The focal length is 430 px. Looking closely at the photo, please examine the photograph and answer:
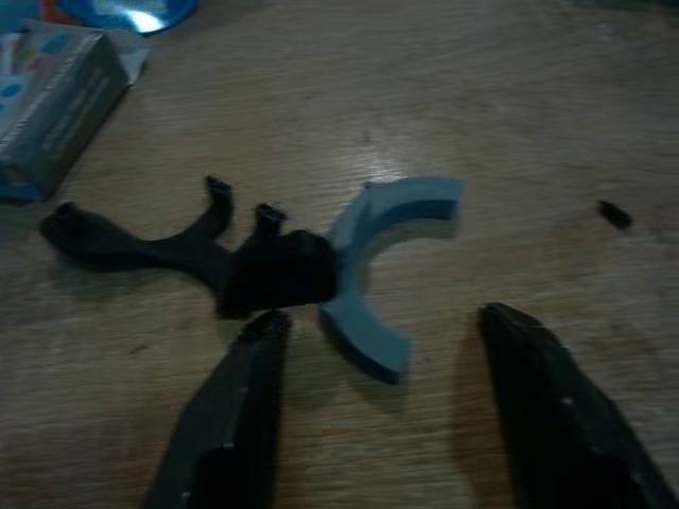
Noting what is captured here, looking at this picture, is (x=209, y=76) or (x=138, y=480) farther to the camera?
(x=209, y=76)

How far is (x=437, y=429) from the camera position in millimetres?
100

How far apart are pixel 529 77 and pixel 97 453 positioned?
0.18m

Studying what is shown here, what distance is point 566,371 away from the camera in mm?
76

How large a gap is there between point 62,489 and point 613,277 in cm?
14.7

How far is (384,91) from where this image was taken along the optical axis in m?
0.16

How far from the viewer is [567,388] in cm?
7.3

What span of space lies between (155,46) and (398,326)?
0.17 meters

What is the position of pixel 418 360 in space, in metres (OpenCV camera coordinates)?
(0.018, 0.025, 0.109)

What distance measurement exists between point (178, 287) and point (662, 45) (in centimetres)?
19.4

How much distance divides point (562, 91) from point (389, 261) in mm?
95

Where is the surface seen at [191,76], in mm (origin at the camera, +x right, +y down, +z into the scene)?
(-65, -77, 178)

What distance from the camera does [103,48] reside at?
0.545ft

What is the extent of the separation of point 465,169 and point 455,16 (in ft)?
0.30

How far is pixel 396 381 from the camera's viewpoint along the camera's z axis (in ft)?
0.34

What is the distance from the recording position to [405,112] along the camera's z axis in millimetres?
156

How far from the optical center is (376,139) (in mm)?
150

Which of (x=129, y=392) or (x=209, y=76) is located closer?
(x=129, y=392)

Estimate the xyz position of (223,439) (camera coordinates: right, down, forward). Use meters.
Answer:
(-0.020, 0.029, 0.069)

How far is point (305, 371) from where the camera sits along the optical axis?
0.11m
